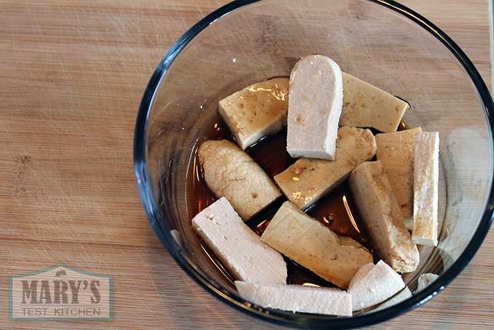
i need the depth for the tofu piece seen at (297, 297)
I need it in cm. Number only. 30.5
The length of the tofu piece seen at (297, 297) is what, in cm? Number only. 6.0
